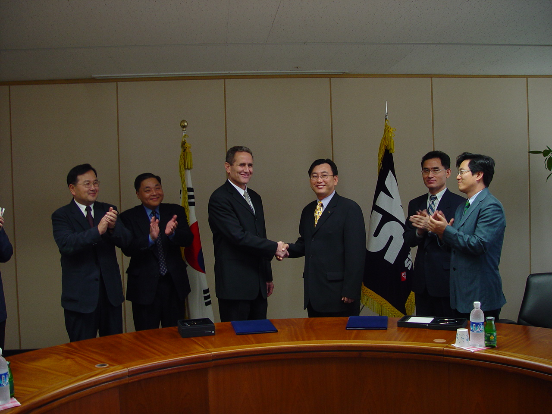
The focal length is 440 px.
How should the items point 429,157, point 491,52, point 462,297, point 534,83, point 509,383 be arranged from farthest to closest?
1. point 534,83
2. point 491,52
3. point 429,157
4. point 462,297
5. point 509,383

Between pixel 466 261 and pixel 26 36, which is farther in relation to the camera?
pixel 26 36

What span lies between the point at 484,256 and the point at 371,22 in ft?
6.19

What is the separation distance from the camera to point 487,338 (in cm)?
181

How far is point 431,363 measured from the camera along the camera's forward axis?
5.95 ft

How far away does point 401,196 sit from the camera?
4.58 meters

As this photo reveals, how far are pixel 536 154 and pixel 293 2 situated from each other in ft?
10.8

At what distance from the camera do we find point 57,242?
2.74 m

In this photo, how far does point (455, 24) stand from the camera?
11.0ft

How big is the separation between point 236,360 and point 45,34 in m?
2.84

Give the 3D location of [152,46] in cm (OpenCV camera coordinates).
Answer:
(-101, -130, 361)

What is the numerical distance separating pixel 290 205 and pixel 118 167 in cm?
175

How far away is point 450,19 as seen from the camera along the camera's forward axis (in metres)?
3.26

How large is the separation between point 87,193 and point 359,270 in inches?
70.3

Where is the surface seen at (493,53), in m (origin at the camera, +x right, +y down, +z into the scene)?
(1.95, -1.38, 3.99)

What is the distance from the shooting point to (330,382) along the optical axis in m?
1.87

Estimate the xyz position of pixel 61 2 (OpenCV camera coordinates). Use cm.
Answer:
(-136, -129, 280)

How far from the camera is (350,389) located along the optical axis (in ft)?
6.12

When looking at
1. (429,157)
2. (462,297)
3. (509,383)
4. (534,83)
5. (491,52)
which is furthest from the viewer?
(534,83)

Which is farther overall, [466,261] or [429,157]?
[429,157]

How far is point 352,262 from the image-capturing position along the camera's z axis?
2.75m

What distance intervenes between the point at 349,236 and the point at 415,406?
1160mm
